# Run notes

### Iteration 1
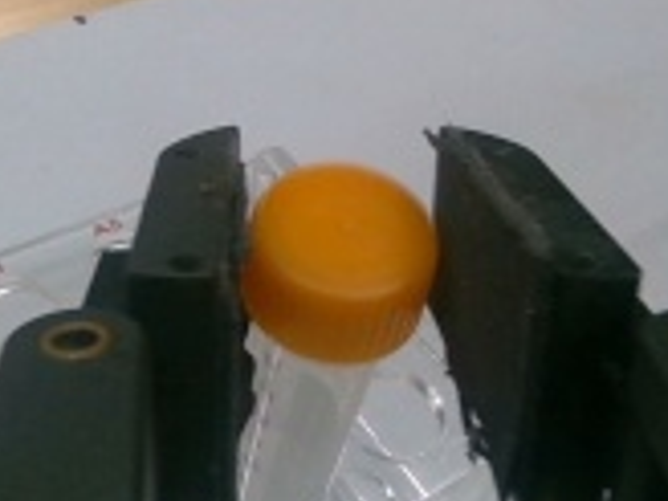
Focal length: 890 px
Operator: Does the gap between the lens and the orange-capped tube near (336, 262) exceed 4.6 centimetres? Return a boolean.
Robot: true
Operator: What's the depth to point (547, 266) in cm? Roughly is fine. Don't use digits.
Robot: eight centimetres

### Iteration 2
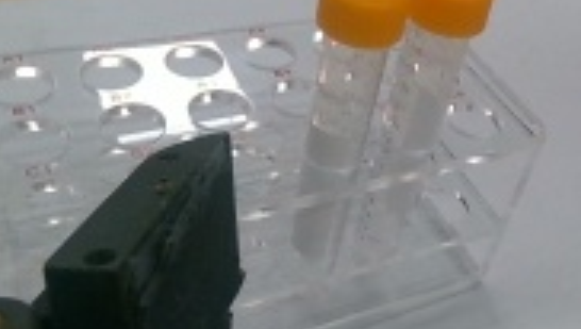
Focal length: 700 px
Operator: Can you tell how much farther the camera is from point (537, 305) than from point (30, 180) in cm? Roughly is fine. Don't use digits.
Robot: seven centimetres
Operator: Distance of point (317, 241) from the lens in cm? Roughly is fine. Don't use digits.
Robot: twenty centimetres
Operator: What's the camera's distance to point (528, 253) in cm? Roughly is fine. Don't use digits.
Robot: twenty-six centimetres

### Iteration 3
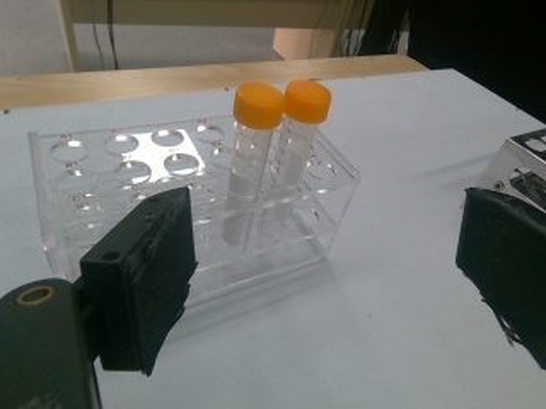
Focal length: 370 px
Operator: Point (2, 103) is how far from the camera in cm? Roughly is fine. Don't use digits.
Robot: thirty-five centimetres

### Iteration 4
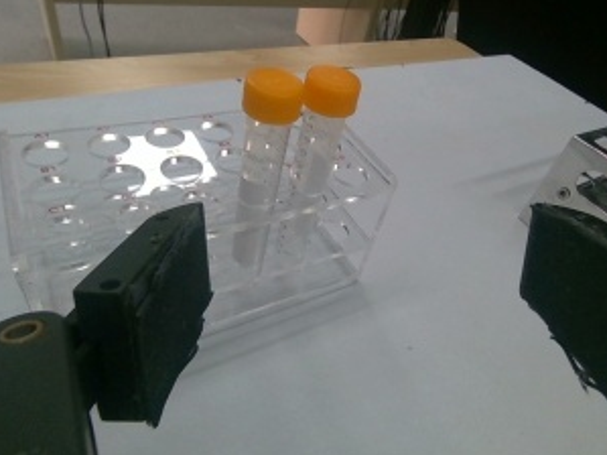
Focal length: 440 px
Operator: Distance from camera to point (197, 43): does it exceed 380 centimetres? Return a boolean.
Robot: false
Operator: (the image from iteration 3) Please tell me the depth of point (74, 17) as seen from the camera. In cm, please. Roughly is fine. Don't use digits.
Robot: one hundred twenty-nine centimetres
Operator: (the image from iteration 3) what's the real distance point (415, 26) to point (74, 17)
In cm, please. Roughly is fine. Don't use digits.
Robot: one hundred twenty-three centimetres
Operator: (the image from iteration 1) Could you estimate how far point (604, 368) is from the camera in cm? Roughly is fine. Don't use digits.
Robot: eight centimetres
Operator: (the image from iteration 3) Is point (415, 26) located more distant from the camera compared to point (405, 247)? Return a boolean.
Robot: true
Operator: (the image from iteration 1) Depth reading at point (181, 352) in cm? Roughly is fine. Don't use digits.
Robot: eight centimetres
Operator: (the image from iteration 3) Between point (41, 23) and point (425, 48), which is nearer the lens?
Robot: point (425, 48)
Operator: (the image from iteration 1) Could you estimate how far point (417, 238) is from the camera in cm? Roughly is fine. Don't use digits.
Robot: ten centimetres
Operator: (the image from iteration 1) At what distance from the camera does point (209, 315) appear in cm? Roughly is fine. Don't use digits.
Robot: eight centimetres
